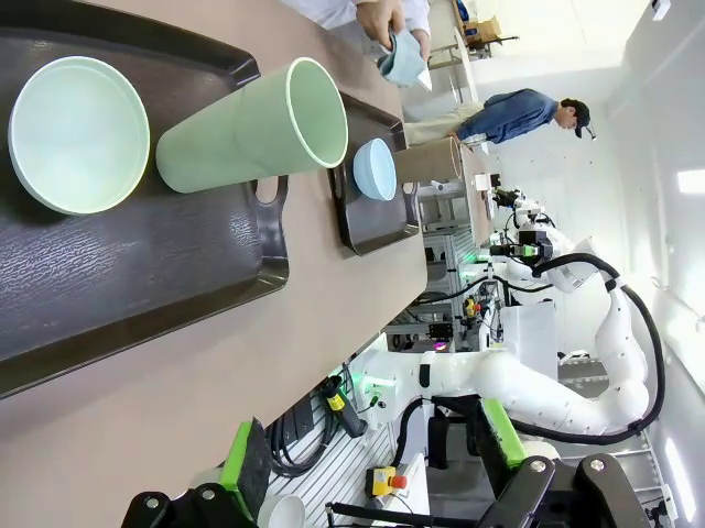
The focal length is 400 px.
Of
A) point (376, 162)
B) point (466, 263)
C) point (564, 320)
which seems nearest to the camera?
point (376, 162)

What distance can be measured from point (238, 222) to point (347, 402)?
2.121 feet

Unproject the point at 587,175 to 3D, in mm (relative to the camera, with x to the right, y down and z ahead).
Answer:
(3453, -1389, 4910)

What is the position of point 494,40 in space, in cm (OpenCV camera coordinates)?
(207.3, -327.4, 471.6)

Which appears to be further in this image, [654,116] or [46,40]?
[654,116]

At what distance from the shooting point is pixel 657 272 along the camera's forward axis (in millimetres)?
3623

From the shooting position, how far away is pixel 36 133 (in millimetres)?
222

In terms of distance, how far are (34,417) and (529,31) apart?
19.905 feet

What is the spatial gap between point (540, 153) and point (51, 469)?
6.178 meters

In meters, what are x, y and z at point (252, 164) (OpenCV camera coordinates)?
(-0.077, -0.088, 0.313)

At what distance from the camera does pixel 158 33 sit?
328mm

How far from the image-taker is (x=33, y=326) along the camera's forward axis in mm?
231

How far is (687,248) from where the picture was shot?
2.805 meters

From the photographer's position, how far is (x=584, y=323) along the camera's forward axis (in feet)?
16.252

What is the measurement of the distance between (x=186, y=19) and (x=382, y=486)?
1.197 m

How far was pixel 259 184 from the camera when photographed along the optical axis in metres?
0.522

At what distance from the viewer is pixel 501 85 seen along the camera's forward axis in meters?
4.691

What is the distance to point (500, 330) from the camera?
2.862 metres

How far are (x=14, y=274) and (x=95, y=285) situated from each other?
0.255 feet

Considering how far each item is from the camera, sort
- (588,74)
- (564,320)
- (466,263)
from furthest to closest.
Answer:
(564,320) > (588,74) > (466,263)

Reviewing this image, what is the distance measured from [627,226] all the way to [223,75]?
19.074 feet

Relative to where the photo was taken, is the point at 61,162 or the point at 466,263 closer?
the point at 61,162

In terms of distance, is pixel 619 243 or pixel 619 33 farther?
pixel 619 243
